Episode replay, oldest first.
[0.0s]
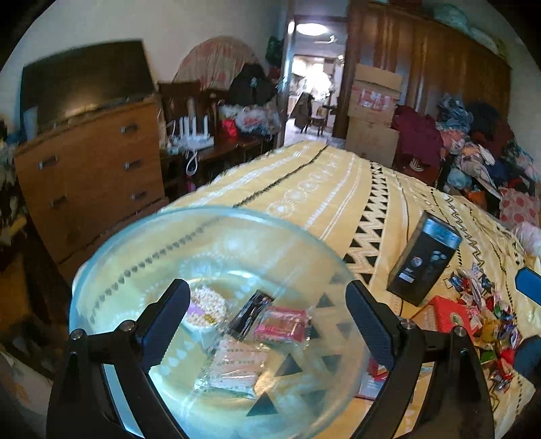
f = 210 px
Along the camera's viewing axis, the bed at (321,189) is 72.9 cm out.
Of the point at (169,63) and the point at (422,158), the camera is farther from the point at (422,158).
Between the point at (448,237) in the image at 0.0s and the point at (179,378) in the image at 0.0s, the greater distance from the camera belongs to the point at (448,237) in the image at 0.0s.
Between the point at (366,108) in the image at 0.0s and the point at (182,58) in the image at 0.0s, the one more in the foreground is the point at (182,58) in the image at 0.0s.
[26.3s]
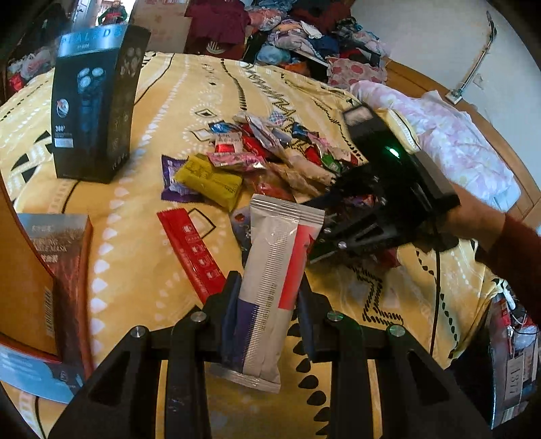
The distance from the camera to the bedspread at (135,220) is 18.4 cm.
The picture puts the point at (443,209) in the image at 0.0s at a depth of 82.3 cm.
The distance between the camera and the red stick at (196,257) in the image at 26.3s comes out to 18.9 cm.
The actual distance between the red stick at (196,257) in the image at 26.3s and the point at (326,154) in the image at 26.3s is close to 32.6 cm.
